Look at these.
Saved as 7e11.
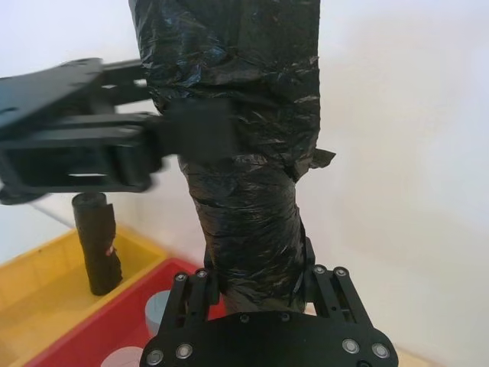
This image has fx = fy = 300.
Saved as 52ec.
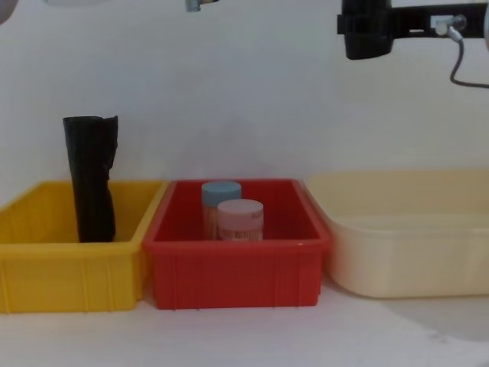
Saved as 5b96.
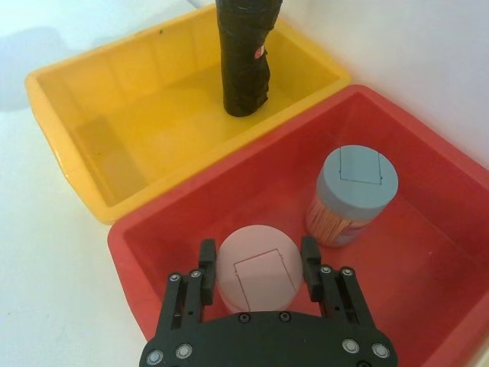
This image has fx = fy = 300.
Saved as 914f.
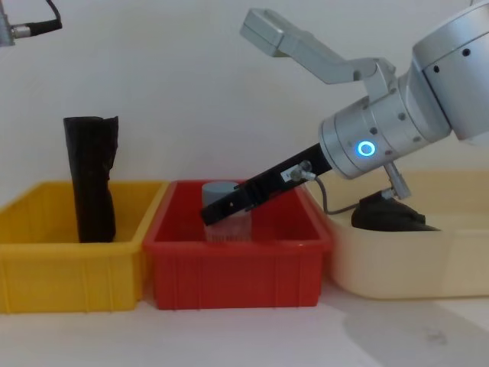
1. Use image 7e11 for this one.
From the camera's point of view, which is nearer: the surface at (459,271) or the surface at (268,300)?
The closer one is the surface at (268,300).
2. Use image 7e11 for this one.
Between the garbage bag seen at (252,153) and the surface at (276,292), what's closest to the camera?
The garbage bag seen at (252,153).
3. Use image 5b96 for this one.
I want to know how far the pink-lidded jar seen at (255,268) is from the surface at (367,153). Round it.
Close to 11 cm.
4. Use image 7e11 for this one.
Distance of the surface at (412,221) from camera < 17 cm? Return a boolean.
false
